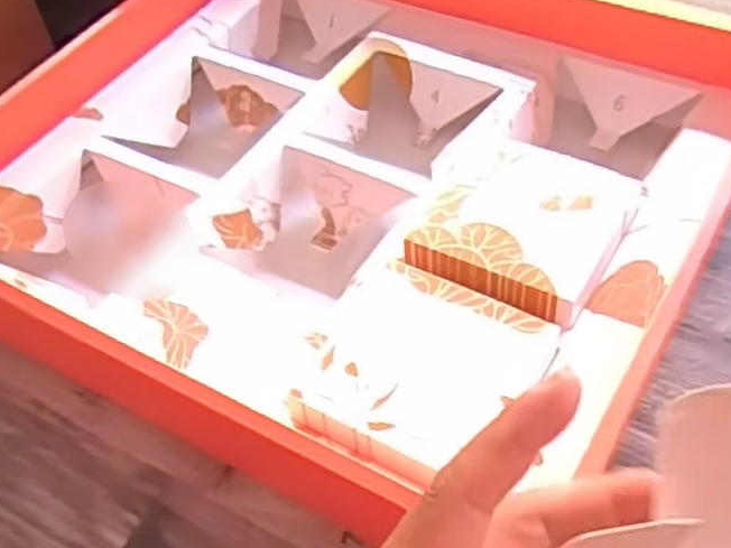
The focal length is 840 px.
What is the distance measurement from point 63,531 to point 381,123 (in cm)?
29.7

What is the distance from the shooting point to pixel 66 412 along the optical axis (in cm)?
42.3

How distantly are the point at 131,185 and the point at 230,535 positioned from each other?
0.681 ft

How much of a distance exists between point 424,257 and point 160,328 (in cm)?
12.8

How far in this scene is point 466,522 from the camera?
0.733 ft

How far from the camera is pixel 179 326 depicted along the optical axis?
39.5cm

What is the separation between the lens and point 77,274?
0.48 m

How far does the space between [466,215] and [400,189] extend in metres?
0.06

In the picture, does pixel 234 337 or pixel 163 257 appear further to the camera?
pixel 163 257

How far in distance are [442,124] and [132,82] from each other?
7.54 inches

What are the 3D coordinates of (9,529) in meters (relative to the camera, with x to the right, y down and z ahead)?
(-0.160, 0.115, 0.378)

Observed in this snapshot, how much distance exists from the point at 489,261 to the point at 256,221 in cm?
14.0

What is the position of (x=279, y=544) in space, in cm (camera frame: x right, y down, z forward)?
(-3.7, 11.7, 36.1)

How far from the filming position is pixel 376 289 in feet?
1.29

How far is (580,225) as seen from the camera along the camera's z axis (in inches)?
15.54

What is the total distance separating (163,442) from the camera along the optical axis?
0.40 m

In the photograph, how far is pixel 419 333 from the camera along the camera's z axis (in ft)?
1.19

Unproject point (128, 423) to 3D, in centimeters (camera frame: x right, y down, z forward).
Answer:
(-11.5, 7.3, 41.1)

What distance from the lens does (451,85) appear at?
0.51m
